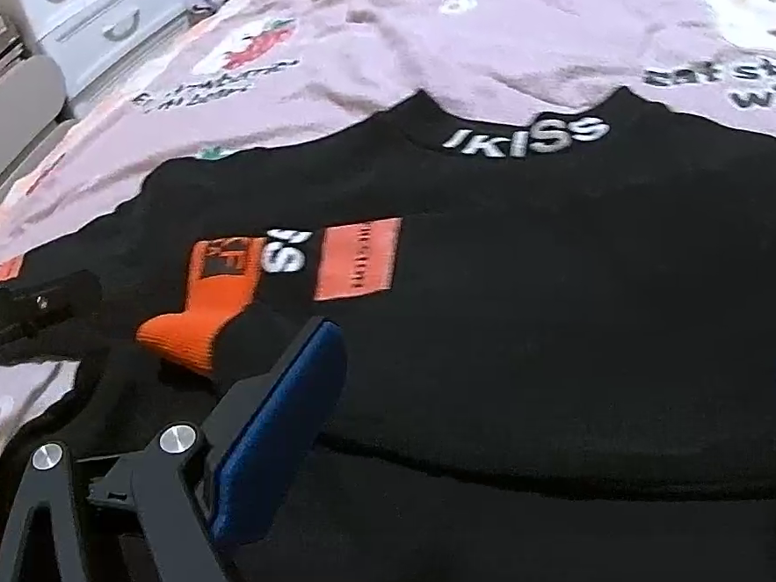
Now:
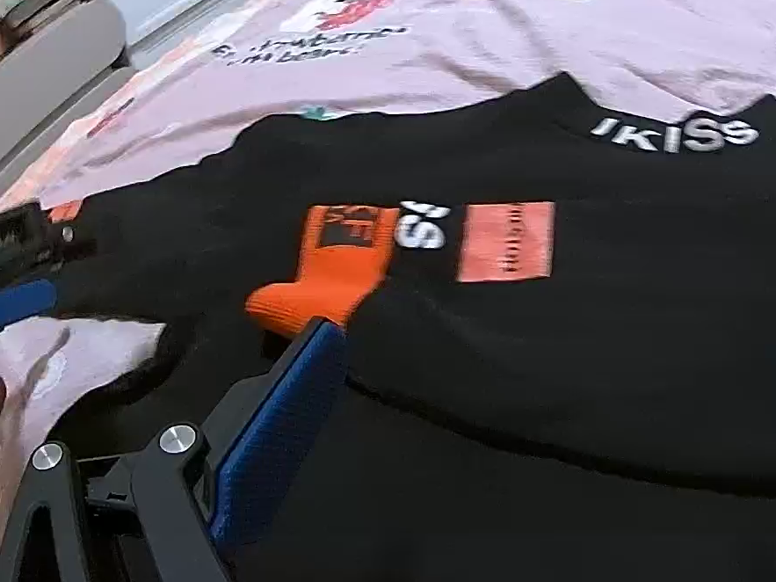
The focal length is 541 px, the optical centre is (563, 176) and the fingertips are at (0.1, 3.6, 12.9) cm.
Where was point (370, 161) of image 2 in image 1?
[249, 194]
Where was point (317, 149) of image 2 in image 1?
[205, 188]
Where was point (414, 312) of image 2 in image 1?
[268, 332]
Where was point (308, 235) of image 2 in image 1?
[193, 268]
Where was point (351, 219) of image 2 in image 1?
[226, 251]
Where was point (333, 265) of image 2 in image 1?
[211, 294]
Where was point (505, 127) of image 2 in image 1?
[366, 149]
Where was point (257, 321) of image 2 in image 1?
[151, 349]
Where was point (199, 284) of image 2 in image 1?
[108, 321]
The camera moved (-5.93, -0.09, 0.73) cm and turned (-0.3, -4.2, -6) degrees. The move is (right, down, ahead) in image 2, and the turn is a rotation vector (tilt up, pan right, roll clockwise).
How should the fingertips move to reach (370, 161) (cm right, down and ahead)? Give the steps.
Match in image 1: (249, 194)
Lens distortion: too large to triangulate
Estimated depth ≈ 29.5 cm
Right of the camera ≈ -11.0 cm
Down from the camera ≈ -0.9 cm
From the fingertips = (right, down, depth) - fingertips = (-11.0, -0.9, 29.5) - (0.1, 3.6, 12.9) = (-11.1, -4.5, 16.6) cm
Between the fingers? no
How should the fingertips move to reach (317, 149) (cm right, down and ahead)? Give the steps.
Match in image 1: (205, 188)
Lens distortion: too large to triangulate
Estimated depth ≈ 30.4 cm
Right of the camera ≈ -14.9 cm
Down from the camera ≈ -1.6 cm
From the fingertips = (right, down, depth) - fingertips = (-14.9, -1.6, 30.4) - (0.1, 3.6, 12.9) = (-15.0, -5.2, 17.5) cm
Between the fingers? no
